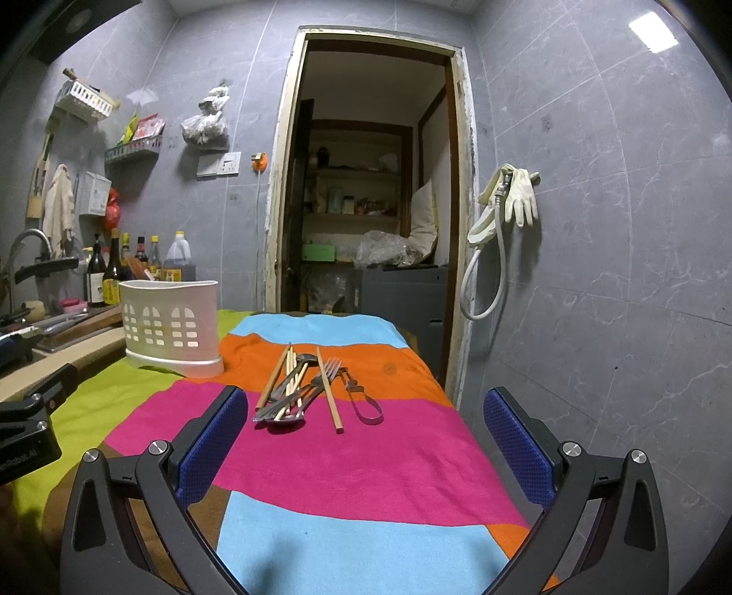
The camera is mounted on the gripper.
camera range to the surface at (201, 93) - 29.6 inches
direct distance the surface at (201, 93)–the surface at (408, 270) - 50.0 inches
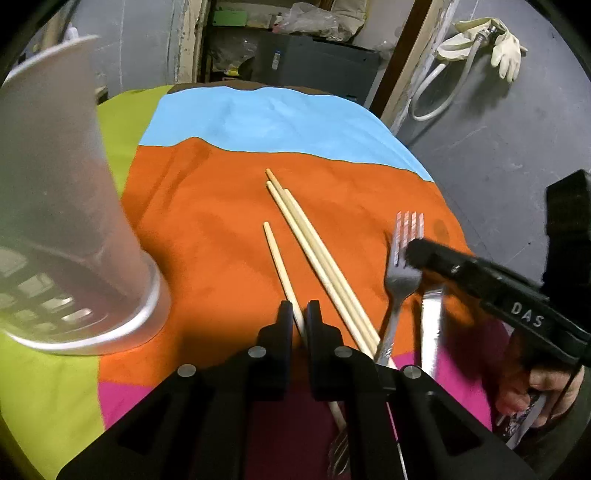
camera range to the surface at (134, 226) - 5.0 inches
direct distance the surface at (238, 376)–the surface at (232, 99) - 11.5 inches
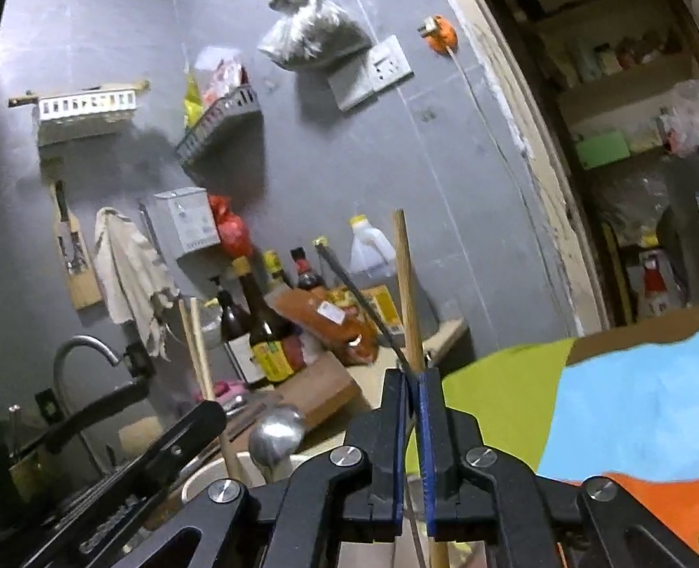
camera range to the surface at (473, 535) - 2.6 inches
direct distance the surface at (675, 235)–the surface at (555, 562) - 61.3 inches
